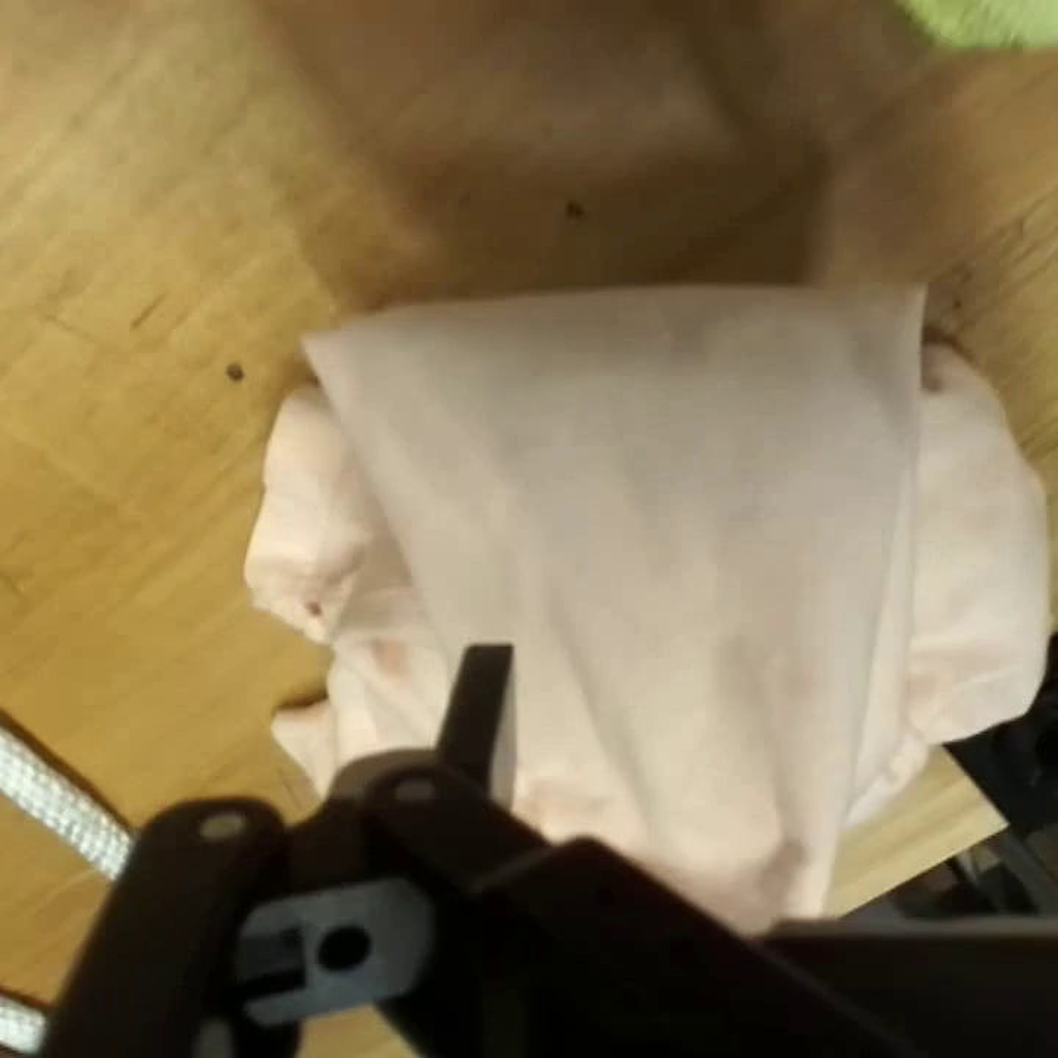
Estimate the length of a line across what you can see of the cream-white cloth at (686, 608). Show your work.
Physical span ~ 21.4 cm
Edges: (266, 608), (1046, 608)
Apparent span = 1046 - 266 = 780 px
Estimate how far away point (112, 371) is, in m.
0.267
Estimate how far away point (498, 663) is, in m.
0.148
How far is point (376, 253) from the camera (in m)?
0.258
